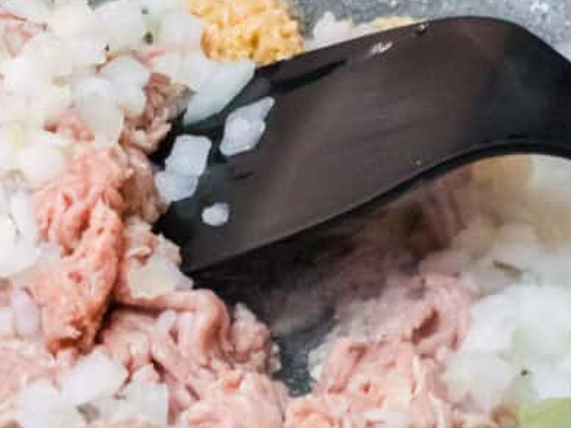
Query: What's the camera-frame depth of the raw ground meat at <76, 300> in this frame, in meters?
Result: 0.687 meters.
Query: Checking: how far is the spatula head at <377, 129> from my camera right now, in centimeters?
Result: It's about 71.2 centimeters away.
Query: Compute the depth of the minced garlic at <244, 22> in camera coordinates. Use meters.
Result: Looks like 0.785 meters.
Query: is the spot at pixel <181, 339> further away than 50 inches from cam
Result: no
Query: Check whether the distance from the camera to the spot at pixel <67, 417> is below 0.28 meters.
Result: no
